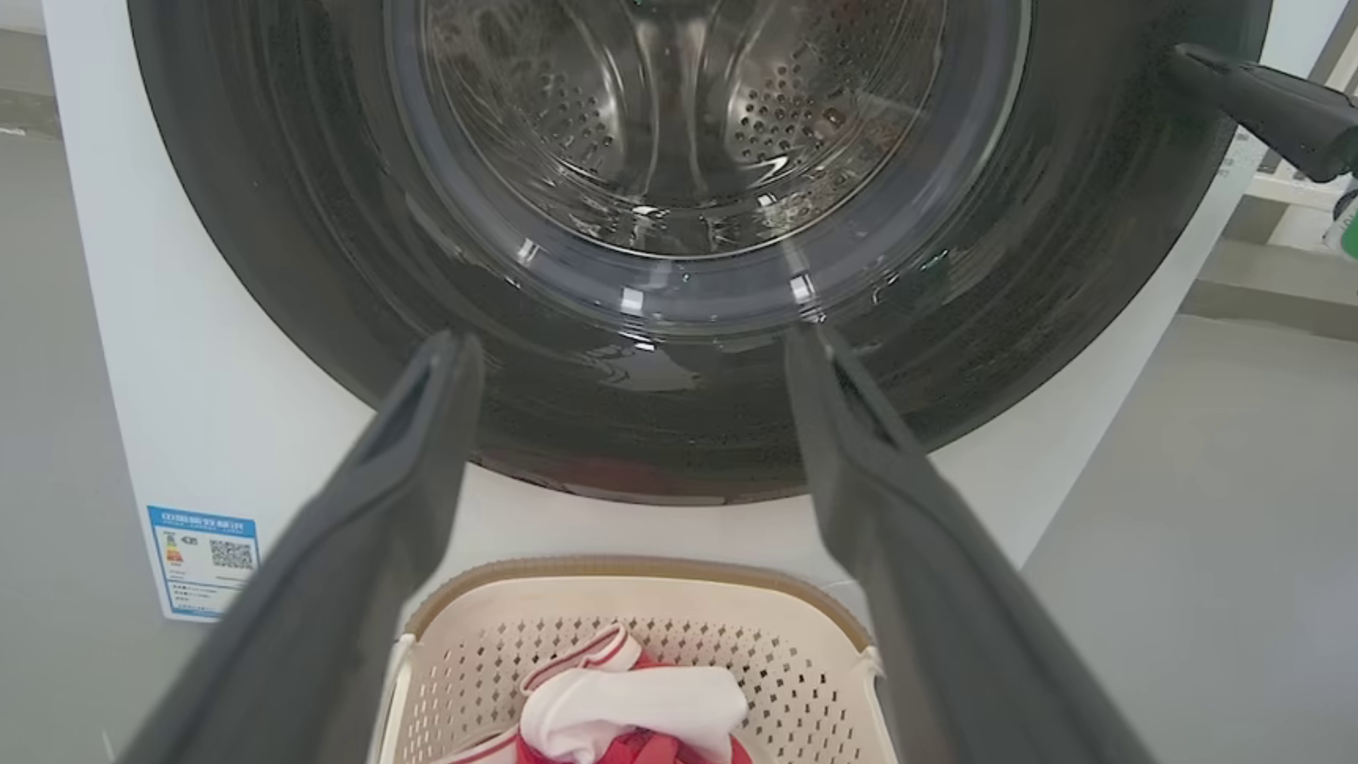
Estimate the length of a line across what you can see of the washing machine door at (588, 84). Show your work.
Actual span: about 44.5 cm
Edge pixels: (145, 84), (1176, 84)
Span in the image = 1176 - 145 = 1031 px
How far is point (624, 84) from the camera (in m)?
0.398
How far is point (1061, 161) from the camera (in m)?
0.361
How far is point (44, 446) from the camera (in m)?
0.669
